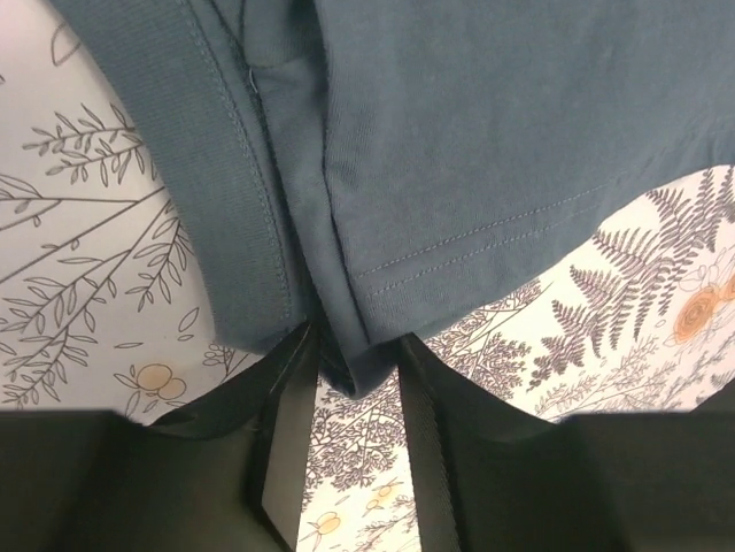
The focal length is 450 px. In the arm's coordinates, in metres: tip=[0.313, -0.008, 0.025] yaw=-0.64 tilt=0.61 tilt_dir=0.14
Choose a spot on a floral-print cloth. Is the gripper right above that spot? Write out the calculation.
Floral-print cloth: pixel (626, 327)
Where the gripper would land: (354, 334)
Gap right in the image ≈ 0.173 m
Gap up in the image ≈ -0.051 m
Image right, in the arm's axes = (cos(yaw), sin(yaw)) = (cos(-0.64), sin(-0.64)) = (0.802, -0.597)
Image up, in the arm's axes = (-sin(yaw), cos(yaw)) = (0.597, 0.802)
Move = gap right × image right + gap up × image up = 0.173 × (0.802, -0.597) + (-0.051) × (0.597, 0.802) = (0.108, -0.144) m
Target = tip + move = (0.313, -0.008) + (0.108, -0.144) = (0.421, -0.152) m
Distance to move = √(0.108² + (-0.144)²) = 0.180 m
Lined up (within 0.02 m)? 0.180 ≥ 0.02, so no
